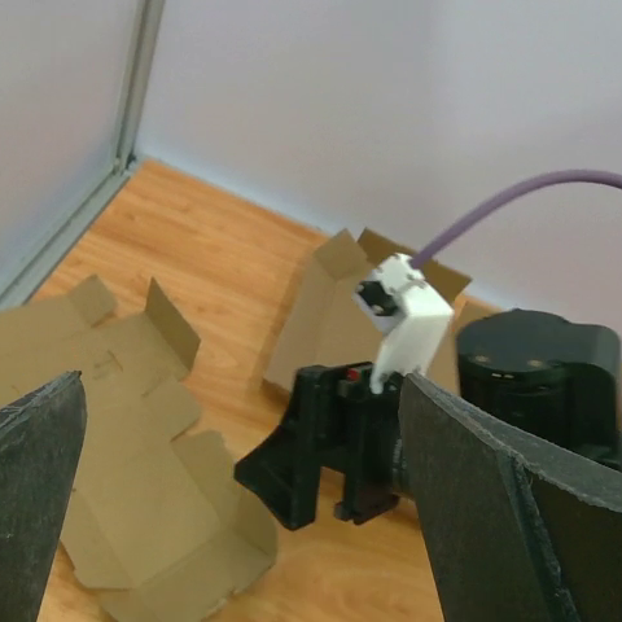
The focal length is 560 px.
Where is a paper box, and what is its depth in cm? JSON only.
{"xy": [170, 530], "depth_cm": 49.4}
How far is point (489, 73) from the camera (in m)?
0.719
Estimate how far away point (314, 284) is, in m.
0.773
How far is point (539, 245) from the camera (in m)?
0.853
